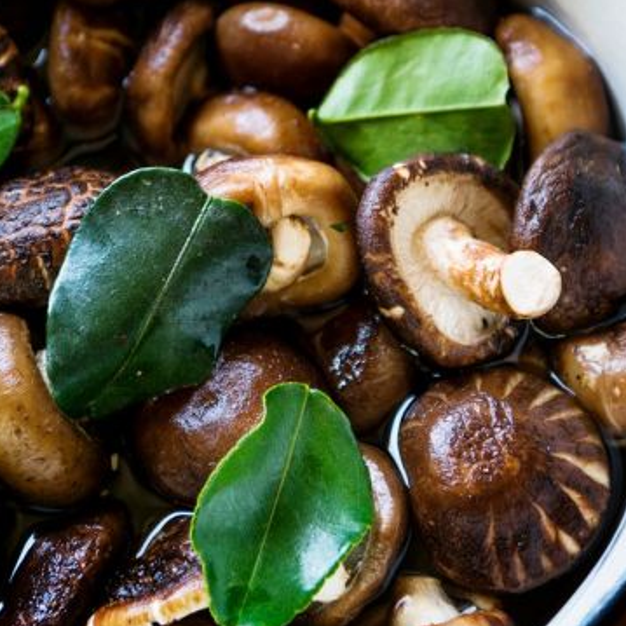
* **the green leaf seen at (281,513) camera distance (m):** 0.471
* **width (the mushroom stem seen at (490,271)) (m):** 0.013
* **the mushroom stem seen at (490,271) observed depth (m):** 0.496
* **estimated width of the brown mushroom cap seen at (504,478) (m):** 0.049
